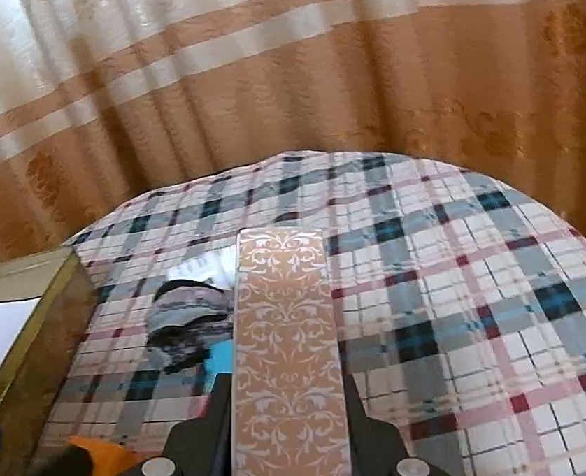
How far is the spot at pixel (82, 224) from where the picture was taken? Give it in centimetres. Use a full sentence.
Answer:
The distance from the camera to the spot at pixel (82, 224) is 62.1 cm.
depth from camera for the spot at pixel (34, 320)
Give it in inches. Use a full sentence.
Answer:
Along the camera's viewing axis, the spot at pixel (34, 320) is 9.9 in out.
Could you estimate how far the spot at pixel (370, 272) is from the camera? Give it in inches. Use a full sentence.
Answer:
Measured from the camera, the spot at pixel (370, 272) is 10.8 in away.
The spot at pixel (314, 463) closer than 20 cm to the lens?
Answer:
Yes
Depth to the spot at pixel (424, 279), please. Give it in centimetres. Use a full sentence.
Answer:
Along the camera's viewing axis, the spot at pixel (424, 279) is 25.3 cm out.
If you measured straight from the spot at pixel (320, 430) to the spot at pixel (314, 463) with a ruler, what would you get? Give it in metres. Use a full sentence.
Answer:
The actual distance between the spot at pixel (320, 430) and the spot at pixel (314, 463) is close to 0.008 m.
